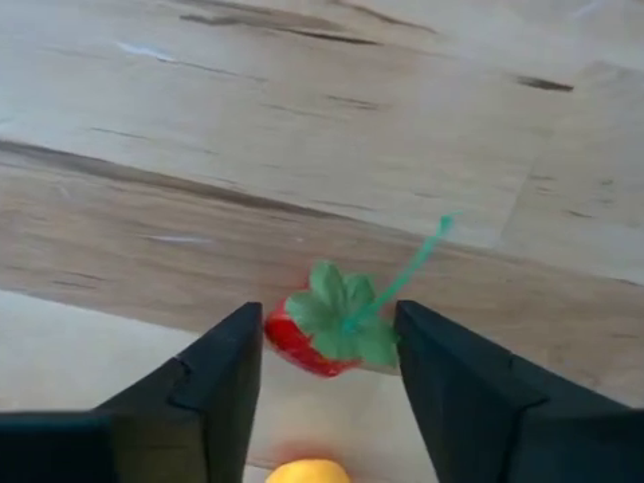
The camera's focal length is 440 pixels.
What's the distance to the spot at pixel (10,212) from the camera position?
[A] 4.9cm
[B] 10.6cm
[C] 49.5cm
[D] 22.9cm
[B] 10.6cm
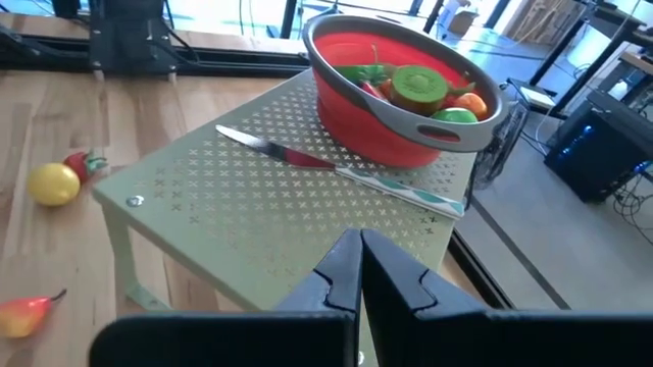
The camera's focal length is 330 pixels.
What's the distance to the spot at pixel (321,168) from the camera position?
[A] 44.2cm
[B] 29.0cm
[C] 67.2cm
[B] 29.0cm
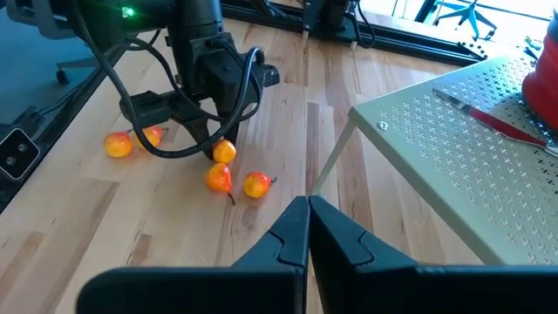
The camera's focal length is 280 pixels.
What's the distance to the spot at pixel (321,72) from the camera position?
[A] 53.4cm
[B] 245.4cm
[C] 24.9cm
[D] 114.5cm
[A] 53.4cm
